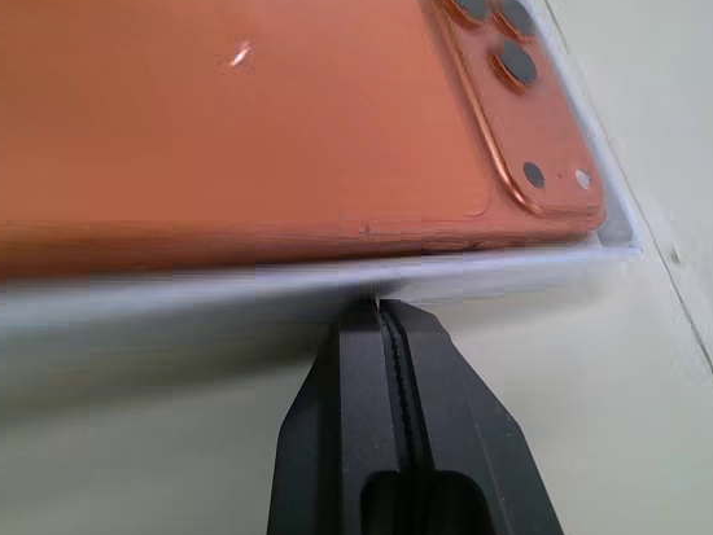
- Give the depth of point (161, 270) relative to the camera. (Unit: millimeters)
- about 70 mm
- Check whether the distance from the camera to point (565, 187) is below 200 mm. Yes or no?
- yes
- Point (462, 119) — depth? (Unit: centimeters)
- about 11.8 cm
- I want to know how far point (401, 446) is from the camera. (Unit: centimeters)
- about 6.2 cm
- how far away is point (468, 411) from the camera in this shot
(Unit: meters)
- about 0.066 m
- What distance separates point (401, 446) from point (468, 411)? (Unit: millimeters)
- about 10 mm
